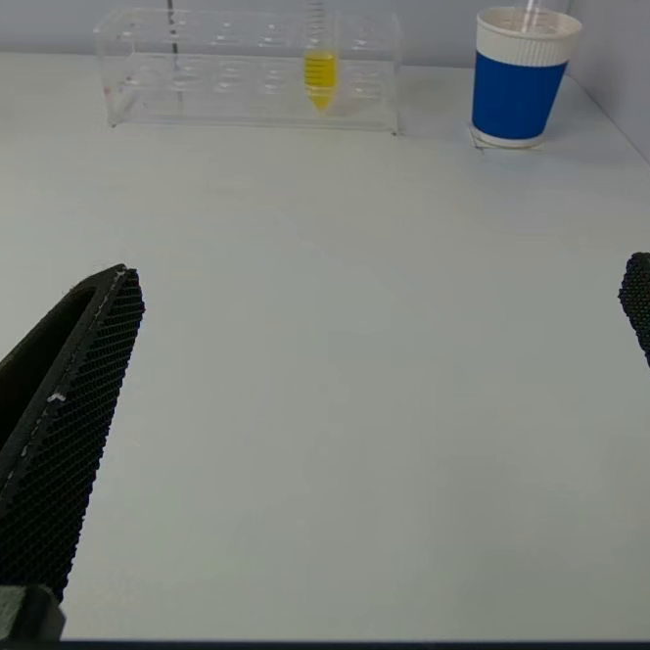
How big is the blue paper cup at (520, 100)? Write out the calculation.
Physical size ≈ 8.8 cm
Endpoints: (516, 147), (528, 31)
Size in the image = sqrt((528 - 516)^2 + (147 - 31)^2) = 117 px
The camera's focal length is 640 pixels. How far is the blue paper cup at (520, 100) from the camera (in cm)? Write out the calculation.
Distance from the camera = focal length * physical size / size in the image = 640 * 8.8 / 117 = 48.1 cm
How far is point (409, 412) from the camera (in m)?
0.283
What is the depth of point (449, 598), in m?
0.216
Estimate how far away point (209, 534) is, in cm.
23.2
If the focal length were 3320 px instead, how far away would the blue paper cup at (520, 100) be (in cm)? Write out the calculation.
Distance from the camera = focal length * physical size / size in the image = 3320 * 8.8 / 117 = 249.7 cm
